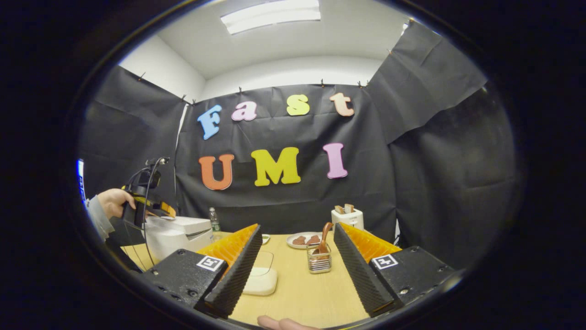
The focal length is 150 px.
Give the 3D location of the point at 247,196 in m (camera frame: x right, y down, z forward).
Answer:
(-0.346, 0.242, 1.040)

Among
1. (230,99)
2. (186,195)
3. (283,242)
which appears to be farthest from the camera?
(230,99)

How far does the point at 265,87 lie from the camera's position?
135.7cm

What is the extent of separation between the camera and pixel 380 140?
1.074 metres

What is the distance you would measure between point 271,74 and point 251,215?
5.885ft

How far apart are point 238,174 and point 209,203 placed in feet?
1.151

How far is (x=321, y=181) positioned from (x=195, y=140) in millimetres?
1123

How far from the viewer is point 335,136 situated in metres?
1.166

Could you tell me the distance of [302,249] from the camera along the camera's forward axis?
60.5 centimetres

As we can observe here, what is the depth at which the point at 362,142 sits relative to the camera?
112.3 centimetres

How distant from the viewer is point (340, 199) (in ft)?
3.515

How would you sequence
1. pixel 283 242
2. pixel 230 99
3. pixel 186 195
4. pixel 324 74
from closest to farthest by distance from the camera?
pixel 283 242 → pixel 186 195 → pixel 230 99 → pixel 324 74

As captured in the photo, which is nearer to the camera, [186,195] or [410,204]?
[410,204]

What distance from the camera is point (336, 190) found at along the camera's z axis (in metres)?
1.088

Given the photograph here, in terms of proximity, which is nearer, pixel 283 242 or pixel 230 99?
pixel 283 242

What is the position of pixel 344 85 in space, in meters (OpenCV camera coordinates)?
(0.531, -0.989, 1.272)

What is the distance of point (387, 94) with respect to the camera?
35.89 inches

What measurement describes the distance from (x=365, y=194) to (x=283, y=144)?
0.778m

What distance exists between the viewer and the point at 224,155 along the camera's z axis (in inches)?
41.85

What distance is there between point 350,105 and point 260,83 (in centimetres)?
106.8

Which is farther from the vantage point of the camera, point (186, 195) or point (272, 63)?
point (272, 63)

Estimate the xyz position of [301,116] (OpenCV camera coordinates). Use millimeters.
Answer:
(56, -502, 1189)

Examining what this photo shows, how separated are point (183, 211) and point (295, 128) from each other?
1214mm
